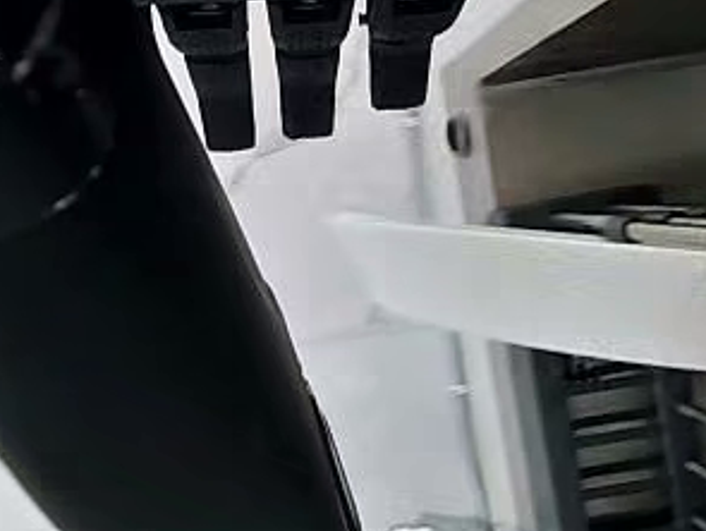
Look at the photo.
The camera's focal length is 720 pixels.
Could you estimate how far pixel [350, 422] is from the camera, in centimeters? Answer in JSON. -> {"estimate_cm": 55.9}
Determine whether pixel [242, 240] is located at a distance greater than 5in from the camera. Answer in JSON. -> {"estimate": false}
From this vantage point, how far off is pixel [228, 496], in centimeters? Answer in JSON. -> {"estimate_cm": 8.0}
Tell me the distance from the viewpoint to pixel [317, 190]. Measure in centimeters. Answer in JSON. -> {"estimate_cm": 54.4}
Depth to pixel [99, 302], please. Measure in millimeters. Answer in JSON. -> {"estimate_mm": 62}
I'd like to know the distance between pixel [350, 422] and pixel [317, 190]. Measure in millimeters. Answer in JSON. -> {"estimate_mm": 176}
